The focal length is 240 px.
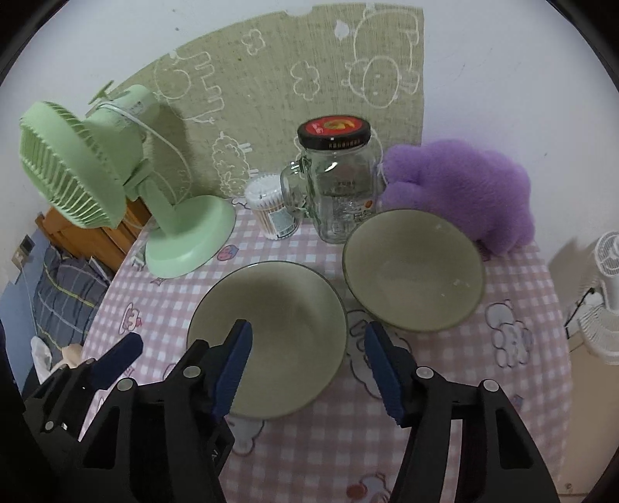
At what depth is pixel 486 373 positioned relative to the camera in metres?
0.17

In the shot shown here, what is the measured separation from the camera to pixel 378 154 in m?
0.29

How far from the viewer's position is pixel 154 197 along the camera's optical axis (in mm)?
277

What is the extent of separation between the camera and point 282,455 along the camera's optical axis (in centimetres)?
15.9

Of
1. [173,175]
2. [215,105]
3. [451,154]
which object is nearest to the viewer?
[451,154]

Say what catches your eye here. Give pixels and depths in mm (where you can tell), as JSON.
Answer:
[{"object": "cotton swab tub", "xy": [271, 207], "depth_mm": 271}, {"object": "purple plush", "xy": [460, 190], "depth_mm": 215}, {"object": "green desk fan", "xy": [116, 194], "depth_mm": 176}, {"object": "lidded glass jar mug", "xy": [337, 182]}]

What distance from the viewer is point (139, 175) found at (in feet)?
0.77

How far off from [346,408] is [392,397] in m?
0.13

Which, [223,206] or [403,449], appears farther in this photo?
[223,206]

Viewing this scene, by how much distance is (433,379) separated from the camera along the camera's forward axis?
0.223 feet

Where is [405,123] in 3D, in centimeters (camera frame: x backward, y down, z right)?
(-24.8, -18.2, 12.6)

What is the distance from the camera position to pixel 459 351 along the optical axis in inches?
7.39

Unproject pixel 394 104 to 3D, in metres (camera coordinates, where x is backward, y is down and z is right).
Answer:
(-0.231, -0.199, 0.107)

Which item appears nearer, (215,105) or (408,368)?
(408,368)

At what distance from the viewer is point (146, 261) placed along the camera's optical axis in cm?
33.6

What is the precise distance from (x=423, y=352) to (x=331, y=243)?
0.17 m

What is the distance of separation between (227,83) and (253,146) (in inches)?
4.21

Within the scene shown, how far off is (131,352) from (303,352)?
0.14 metres
